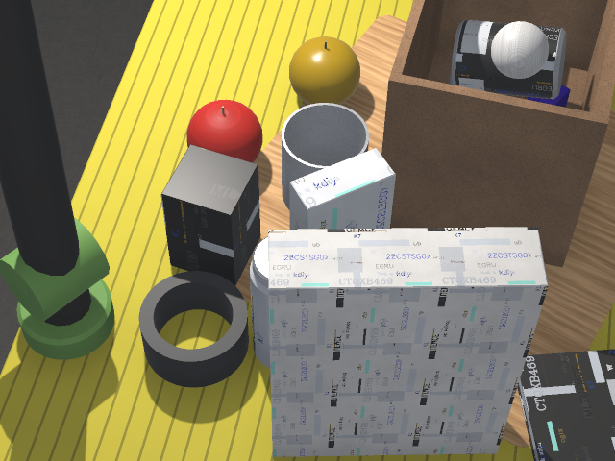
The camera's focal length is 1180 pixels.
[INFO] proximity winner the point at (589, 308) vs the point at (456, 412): the point at (456, 412)
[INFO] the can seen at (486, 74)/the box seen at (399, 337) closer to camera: the box
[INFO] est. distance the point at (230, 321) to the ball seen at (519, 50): 38.8 centimetres
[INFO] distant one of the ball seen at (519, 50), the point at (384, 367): the ball seen at (519, 50)
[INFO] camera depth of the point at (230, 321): 117.2 centimetres
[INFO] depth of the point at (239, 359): 114.2 centimetres
